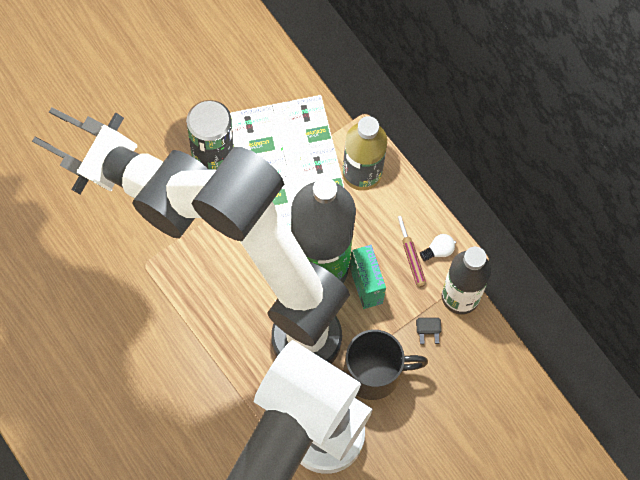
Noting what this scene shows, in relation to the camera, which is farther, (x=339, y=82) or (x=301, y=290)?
(x=339, y=82)

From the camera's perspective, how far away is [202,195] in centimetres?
171.3

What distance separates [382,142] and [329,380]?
0.588 meters

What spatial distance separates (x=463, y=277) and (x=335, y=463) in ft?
1.040

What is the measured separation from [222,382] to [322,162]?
0.373 m

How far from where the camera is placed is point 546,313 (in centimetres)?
291.7

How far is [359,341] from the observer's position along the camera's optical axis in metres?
2.074

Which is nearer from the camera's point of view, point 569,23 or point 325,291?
point 325,291

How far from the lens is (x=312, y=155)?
221.0 cm

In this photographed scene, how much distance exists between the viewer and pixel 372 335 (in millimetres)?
2066

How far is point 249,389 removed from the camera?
2094 millimetres

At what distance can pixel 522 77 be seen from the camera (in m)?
2.488

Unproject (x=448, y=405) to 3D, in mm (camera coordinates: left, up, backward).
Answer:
(-187, -240, -2095)

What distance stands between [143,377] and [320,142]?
0.451 metres

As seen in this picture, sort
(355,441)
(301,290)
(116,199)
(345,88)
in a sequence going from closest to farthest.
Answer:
(301,290) → (355,441) → (116,199) → (345,88)

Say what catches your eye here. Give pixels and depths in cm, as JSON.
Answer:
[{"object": "can", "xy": [210, 133], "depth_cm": 210.2}, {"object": "charger", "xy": [428, 328], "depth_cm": 212.1}]

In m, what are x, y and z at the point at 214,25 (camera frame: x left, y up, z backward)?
(0.168, 0.342, -2.302)

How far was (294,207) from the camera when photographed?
1.935 m
